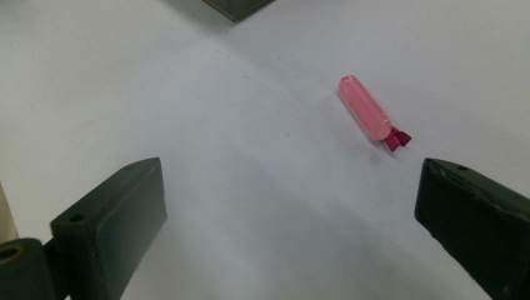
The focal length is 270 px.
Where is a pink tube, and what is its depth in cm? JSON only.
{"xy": [365, 109], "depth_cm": 15.2}
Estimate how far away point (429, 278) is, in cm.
11.8
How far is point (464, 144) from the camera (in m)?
0.145
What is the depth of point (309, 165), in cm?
15.0
